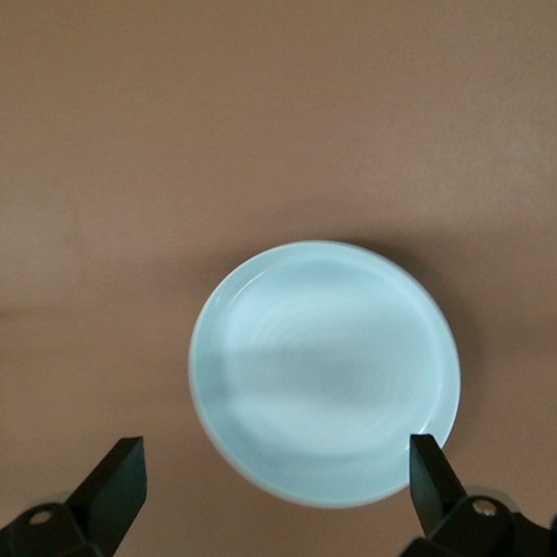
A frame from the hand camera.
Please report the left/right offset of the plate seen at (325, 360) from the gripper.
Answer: 2.6 cm to the right
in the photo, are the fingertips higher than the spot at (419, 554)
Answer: yes
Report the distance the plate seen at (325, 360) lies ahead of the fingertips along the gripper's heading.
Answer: 15.6 cm
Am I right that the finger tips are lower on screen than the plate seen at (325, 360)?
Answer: yes
